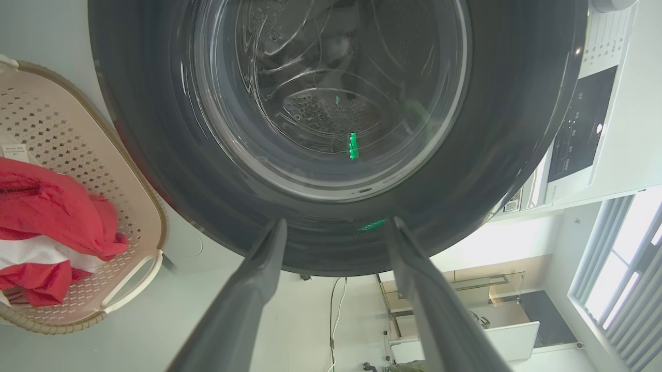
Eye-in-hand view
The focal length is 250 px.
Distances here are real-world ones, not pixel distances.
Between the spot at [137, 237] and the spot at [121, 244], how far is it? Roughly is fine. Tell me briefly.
~35 millimeters

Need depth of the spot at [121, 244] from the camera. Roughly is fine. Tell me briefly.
319 millimeters, roughly.

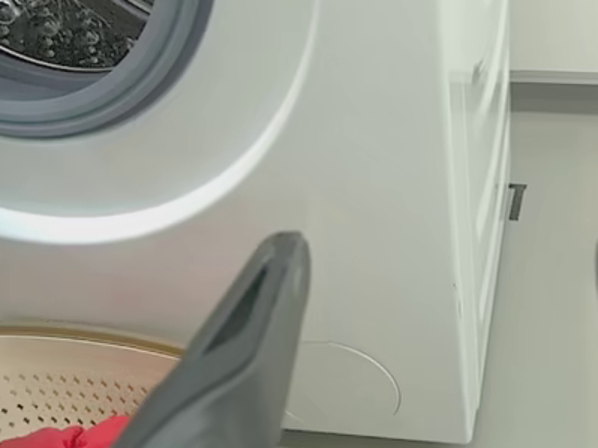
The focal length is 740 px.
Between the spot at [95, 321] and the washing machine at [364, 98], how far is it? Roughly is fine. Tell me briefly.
~306 millimeters

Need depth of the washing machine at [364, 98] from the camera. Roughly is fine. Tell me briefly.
428 millimeters, roughly.

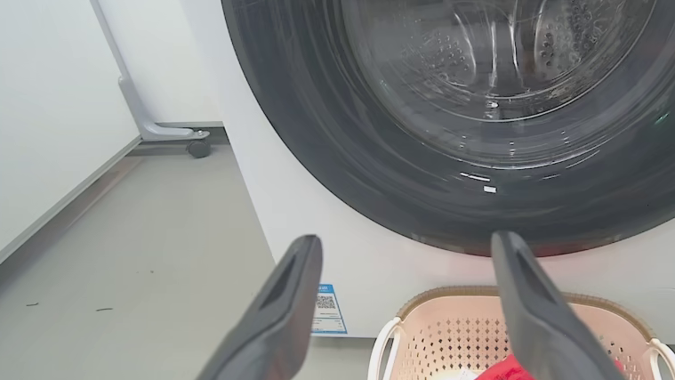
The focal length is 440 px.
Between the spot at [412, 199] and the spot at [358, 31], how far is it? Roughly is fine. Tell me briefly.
~168 millimeters

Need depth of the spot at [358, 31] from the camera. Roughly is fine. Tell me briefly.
400 millimeters, roughly.

